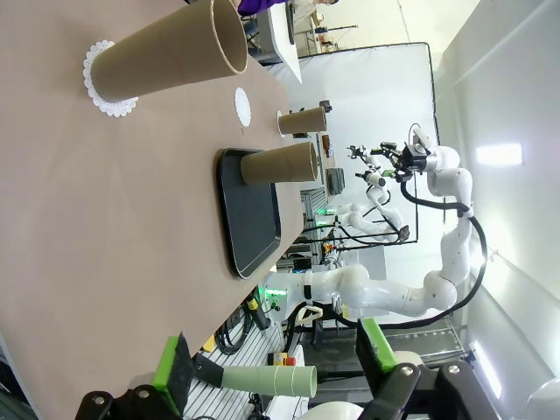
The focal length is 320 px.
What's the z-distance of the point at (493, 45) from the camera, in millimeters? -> About 2240 millimeters.
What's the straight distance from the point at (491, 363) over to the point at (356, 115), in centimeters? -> About 339.7 centimeters.
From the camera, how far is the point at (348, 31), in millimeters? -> About 3806 millimeters.
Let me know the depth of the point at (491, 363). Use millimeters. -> About 2845 millimeters.
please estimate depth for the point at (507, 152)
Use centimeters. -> About 244.7 centimeters.
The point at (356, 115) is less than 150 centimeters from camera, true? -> No.
